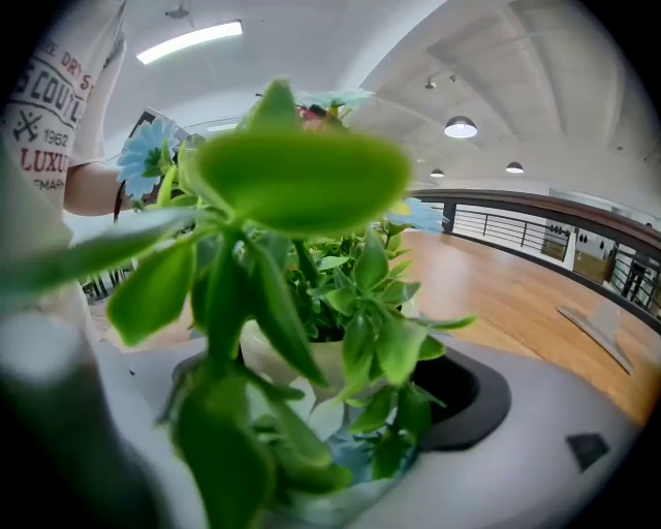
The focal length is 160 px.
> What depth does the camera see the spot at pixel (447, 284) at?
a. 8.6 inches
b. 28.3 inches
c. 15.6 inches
a. 8.6 inches
